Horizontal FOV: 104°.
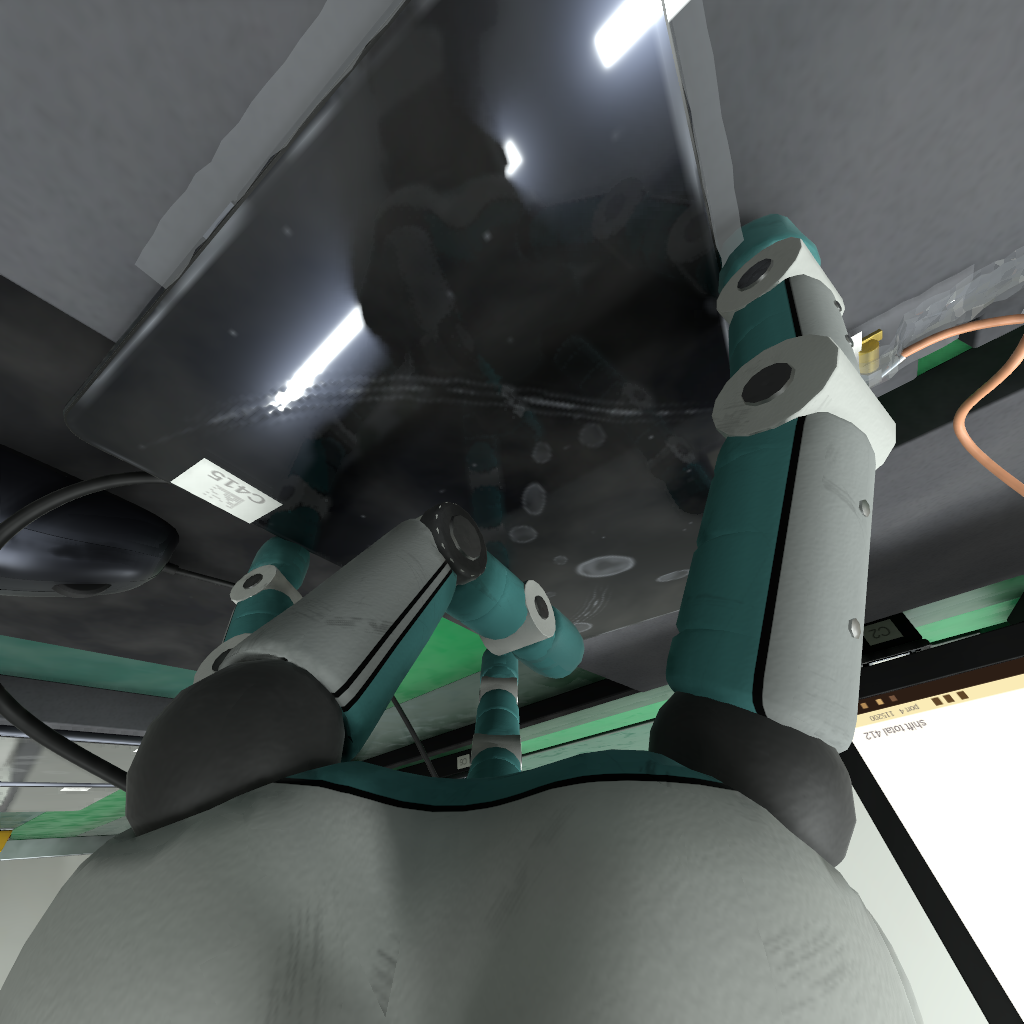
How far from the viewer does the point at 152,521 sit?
175mm

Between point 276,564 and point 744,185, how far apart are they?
0.568ft

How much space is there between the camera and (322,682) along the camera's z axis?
0.045 meters

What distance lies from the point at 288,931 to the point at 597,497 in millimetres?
133

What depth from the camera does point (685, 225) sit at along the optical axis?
8.2cm

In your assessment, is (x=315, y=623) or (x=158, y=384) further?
(x=158, y=384)

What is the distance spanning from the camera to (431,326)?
9.4cm

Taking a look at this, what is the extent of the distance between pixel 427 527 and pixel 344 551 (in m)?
0.097

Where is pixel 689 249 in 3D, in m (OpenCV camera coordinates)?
(0.038, -0.057, 0.086)

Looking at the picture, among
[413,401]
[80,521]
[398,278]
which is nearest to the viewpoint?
[398,278]

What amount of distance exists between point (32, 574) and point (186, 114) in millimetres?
173

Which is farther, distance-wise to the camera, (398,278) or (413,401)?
(413,401)

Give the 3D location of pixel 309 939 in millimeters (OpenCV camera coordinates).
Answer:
(-14, 30, 28)

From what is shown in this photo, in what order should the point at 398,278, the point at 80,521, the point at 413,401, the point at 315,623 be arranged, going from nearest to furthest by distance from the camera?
the point at 315,623 → the point at 398,278 → the point at 413,401 → the point at 80,521

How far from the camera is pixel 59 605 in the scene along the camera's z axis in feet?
0.725

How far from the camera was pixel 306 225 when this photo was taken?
0.078 m

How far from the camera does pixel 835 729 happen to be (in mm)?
38

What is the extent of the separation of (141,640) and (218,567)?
114 millimetres

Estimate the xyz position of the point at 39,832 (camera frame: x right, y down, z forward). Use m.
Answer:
(-0.954, 0.647, 0.803)

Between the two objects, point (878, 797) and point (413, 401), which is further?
point (878, 797)

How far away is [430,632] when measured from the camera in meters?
0.066

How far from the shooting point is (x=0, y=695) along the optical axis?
145 millimetres

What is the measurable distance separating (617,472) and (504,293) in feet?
0.232
